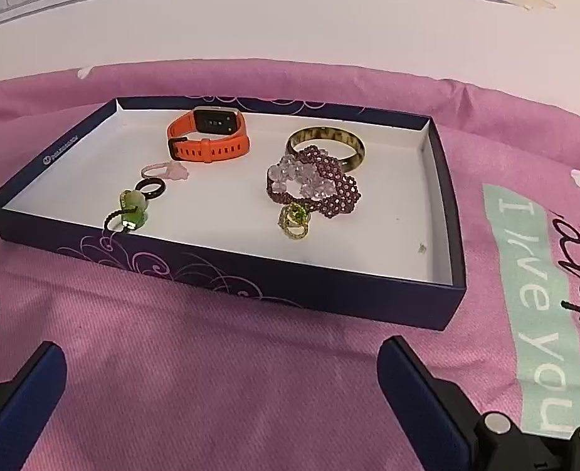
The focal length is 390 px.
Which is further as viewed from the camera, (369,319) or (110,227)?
(110,227)

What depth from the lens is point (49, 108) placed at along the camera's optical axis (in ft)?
1.396

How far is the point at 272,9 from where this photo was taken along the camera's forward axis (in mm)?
338

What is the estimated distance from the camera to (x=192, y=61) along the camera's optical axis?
0.380m

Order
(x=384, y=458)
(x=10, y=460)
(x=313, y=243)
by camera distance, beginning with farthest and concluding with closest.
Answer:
(x=313, y=243) → (x=384, y=458) → (x=10, y=460)

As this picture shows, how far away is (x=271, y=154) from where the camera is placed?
29.6 centimetres

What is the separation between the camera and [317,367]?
0.535 feet

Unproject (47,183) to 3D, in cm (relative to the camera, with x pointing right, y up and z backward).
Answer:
(-19.0, 4.3, -25.9)

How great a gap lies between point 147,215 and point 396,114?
0.681 ft

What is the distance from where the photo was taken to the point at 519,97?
328 mm

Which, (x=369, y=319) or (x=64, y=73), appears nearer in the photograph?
(x=369, y=319)

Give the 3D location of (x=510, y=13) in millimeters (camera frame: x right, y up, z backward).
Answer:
(224, 209, -283)

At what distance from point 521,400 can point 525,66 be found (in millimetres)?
321

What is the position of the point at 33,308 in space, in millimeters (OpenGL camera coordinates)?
(-142, -42, -178)

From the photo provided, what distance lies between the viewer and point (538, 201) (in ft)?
0.826

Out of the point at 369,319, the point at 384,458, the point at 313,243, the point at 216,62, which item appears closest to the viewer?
the point at 384,458

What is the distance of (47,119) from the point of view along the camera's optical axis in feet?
1.196

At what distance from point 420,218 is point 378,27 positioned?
208 millimetres

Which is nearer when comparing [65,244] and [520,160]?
[65,244]

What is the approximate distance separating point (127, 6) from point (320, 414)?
44.1 cm

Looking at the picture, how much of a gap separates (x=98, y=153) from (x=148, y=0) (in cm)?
19.6

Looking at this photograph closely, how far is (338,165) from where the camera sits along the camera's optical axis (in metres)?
0.243

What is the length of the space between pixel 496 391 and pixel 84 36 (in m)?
0.529
